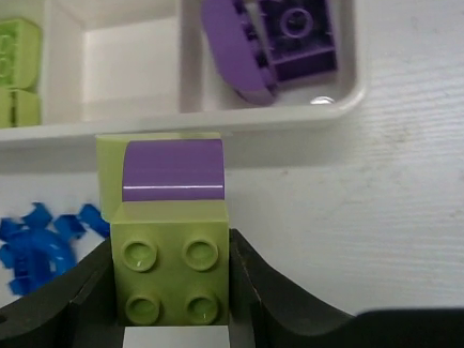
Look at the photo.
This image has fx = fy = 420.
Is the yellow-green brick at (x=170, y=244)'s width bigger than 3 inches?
no
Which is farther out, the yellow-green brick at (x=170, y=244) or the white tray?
the white tray
